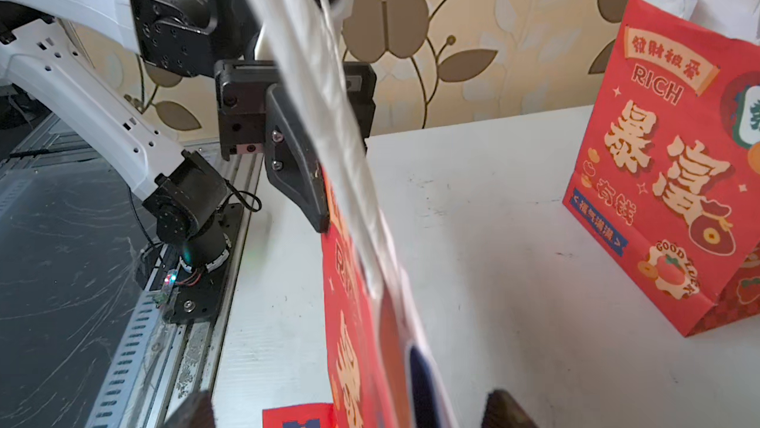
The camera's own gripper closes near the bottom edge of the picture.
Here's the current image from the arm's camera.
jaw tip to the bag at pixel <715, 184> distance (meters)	0.408
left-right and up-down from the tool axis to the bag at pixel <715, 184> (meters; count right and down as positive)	(0.317, 0.059)
